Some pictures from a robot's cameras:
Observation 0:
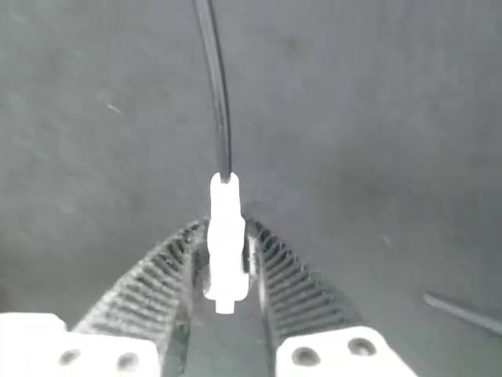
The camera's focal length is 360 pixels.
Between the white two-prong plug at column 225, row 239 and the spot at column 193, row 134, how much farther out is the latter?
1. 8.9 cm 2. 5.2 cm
1. 8.9 cm
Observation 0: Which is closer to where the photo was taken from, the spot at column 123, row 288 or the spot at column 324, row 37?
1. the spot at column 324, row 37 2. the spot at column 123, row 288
2. the spot at column 123, row 288
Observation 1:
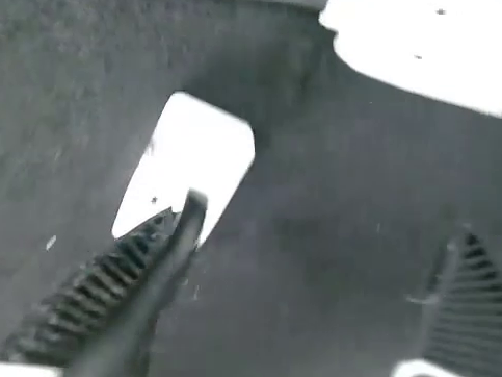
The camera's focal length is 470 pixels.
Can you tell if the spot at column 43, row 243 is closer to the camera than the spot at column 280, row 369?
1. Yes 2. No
1. Yes
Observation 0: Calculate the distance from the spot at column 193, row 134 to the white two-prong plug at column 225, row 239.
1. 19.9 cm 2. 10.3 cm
2. 10.3 cm
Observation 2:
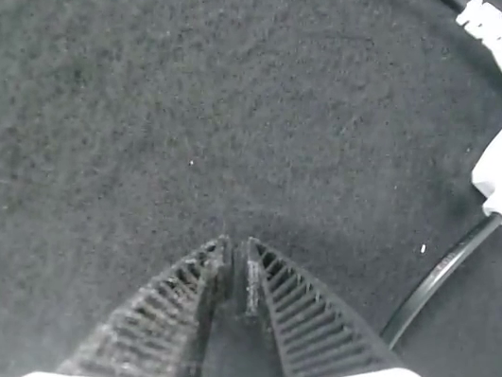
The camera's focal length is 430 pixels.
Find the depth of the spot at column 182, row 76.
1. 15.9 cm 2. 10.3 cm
1. 15.9 cm
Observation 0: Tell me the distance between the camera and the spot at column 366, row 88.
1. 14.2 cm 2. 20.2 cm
2. 20.2 cm
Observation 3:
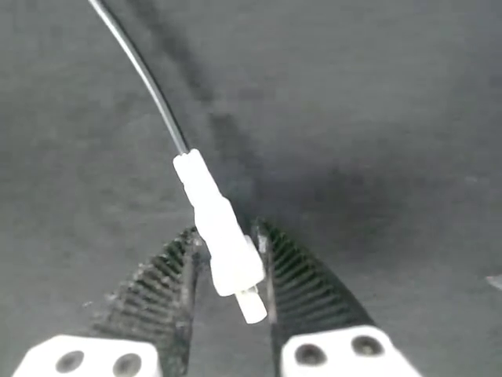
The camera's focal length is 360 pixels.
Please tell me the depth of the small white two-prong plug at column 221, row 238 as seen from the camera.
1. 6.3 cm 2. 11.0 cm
2. 11.0 cm
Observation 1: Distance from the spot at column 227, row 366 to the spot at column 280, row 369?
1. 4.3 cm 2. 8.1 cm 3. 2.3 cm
3. 2.3 cm
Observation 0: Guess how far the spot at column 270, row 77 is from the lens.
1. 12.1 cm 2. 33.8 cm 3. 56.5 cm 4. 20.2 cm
4. 20.2 cm
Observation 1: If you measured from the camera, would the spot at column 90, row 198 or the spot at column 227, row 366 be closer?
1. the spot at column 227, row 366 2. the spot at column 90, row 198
2. the spot at column 90, row 198
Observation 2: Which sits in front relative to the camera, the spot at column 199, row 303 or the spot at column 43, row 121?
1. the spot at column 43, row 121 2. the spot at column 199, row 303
2. the spot at column 199, row 303
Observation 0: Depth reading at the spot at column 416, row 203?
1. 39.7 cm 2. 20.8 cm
2. 20.8 cm
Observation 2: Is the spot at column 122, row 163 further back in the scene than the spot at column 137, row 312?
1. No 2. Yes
2. Yes
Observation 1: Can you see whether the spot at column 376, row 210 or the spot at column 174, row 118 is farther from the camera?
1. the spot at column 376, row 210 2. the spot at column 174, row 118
1. the spot at column 376, row 210
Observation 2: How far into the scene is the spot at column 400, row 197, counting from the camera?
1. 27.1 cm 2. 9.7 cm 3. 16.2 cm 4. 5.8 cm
3. 16.2 cm
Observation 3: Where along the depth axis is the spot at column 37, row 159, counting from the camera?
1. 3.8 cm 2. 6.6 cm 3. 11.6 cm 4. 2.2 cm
3. 11.6 cm
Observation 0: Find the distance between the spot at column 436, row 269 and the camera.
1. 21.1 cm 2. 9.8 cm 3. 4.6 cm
1. 21.1 cm
